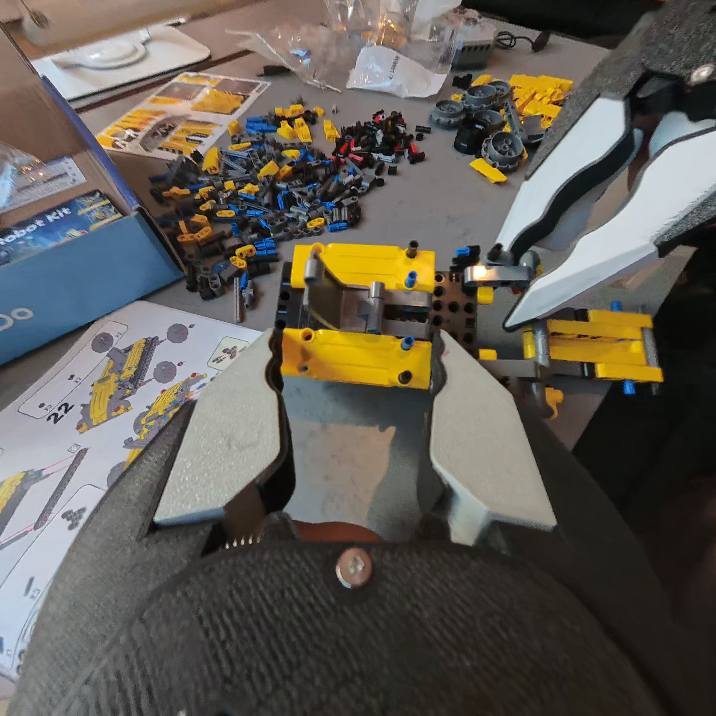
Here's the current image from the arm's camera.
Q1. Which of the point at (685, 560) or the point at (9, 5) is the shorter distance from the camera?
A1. The point at (685, 560).

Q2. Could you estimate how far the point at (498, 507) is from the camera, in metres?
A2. Roughly 0.062 m.

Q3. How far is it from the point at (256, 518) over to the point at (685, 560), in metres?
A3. Roughly 0.241 m.

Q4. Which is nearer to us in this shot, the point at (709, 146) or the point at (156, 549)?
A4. The point at (156, 549).

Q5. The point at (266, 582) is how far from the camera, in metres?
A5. Roughly 0.048 m.

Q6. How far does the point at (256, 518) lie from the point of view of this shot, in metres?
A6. Roughly 0.068 m.

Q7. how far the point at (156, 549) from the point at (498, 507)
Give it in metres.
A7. Roughly 0.067 m.

